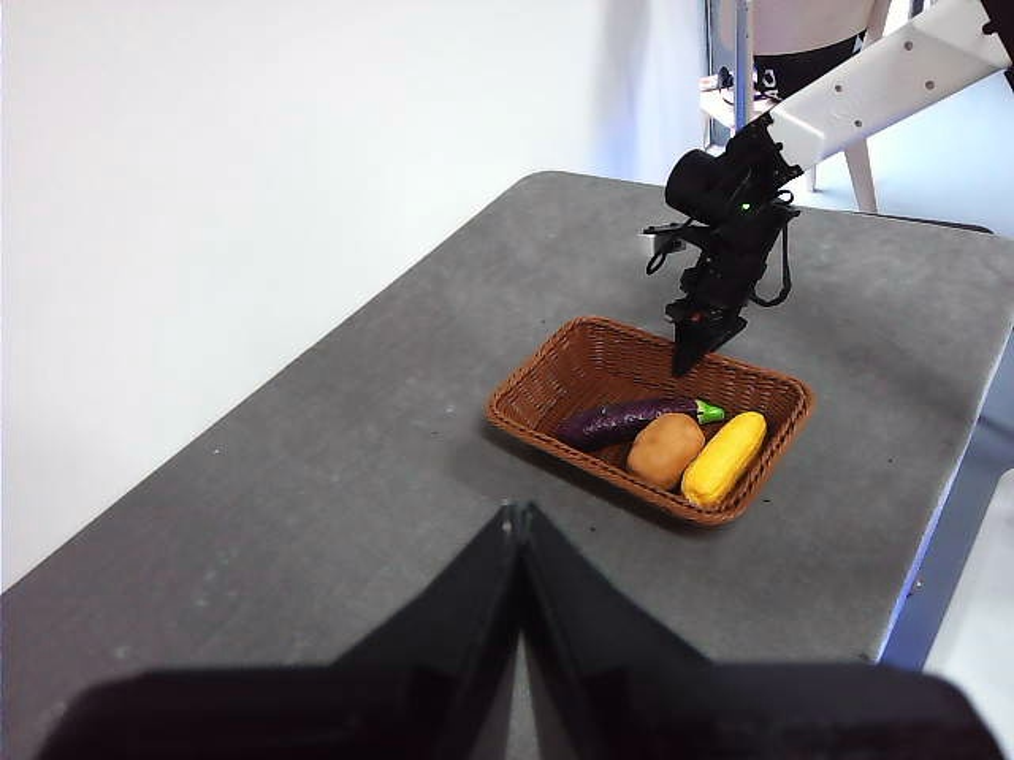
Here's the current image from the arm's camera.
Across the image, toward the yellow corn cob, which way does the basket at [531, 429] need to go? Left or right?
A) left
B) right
B) right
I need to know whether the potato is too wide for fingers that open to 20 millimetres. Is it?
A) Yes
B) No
A) Yes
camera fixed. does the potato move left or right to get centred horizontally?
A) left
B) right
A) left
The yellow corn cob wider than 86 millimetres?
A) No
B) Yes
A) No
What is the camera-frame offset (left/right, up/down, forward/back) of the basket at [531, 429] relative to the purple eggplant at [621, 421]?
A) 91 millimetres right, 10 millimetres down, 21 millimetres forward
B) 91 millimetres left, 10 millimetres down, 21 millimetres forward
B) 91 millimetres left, 10 millimetres down, 21 millimetres forward
